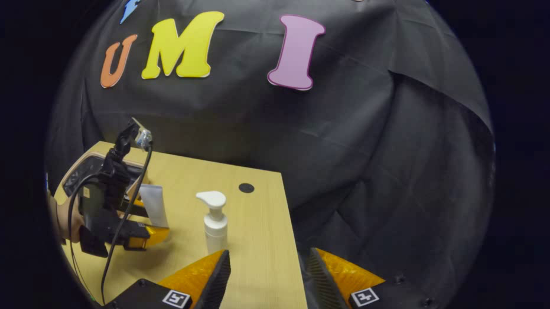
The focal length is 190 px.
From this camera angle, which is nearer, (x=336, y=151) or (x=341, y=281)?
(x=341, y=281)

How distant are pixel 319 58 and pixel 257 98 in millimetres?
292

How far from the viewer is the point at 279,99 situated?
643mm

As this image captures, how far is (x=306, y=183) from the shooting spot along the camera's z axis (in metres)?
0.850

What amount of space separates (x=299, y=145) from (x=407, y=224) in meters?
0.649

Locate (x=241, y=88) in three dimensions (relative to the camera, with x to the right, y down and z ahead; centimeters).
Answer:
(-11.6, -26.7, 60.0)

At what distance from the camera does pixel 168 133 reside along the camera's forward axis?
663 mm

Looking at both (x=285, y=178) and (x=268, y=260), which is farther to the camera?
(x=285, y=178)

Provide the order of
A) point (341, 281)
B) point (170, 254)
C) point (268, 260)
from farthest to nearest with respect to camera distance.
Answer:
point (268, 260) > point (170, 254) > point (341, 281)

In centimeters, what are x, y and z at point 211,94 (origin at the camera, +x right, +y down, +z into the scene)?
(-22.6, -25.0, 60.0)

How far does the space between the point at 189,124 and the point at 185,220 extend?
41.8cm

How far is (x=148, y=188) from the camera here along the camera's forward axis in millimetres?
277

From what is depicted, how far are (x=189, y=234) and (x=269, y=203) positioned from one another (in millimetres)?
285

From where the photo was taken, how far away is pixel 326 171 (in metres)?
0.834

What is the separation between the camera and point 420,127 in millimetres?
595

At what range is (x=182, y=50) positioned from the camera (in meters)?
0.511

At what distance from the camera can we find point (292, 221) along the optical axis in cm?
98.3

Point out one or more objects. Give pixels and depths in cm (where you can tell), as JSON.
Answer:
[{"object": "tube", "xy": [154, 200], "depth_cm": 28.5}, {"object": "pump bottle", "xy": [215, 221], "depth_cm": 29.2}, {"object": "suitcase", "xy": [83, 174]}]
